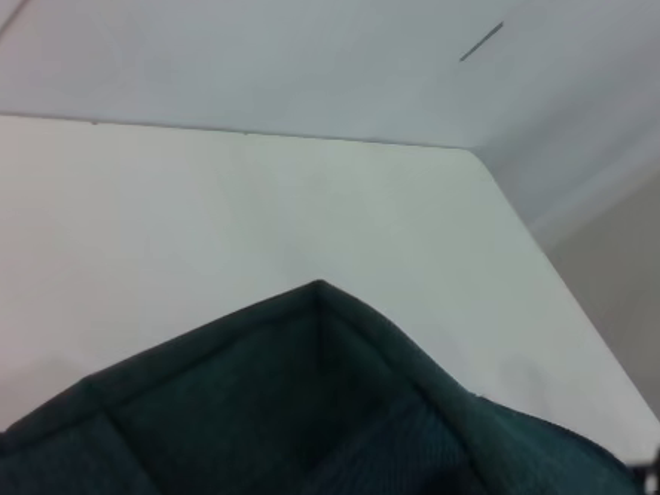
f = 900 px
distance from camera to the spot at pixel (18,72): 0.43 m
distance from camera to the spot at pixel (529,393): 0.69 m
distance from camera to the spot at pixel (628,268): 1.49 m
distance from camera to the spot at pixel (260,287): 0.53 m
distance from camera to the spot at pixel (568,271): 1.54 m
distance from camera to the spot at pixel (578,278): 1.54 m
